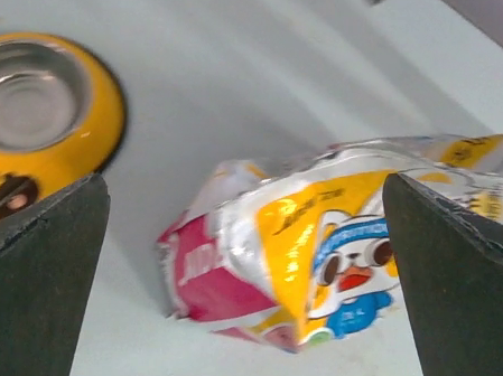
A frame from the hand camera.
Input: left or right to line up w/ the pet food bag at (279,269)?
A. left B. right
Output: B. right
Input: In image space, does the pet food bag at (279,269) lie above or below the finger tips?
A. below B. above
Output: A. below
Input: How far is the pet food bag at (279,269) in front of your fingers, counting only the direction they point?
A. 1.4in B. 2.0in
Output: A. 1.4in
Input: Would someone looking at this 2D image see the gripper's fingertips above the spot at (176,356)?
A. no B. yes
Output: B. yes
